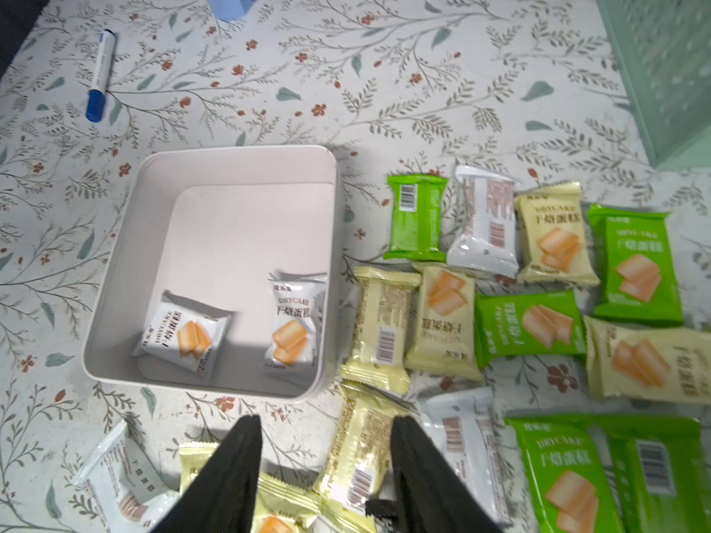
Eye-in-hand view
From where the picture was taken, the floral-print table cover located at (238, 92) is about 350 mm away.
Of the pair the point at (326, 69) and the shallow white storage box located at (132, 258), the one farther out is the point at (326, 69).
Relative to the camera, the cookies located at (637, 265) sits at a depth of 245 mm.
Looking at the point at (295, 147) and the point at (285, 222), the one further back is the point at (285, 222).
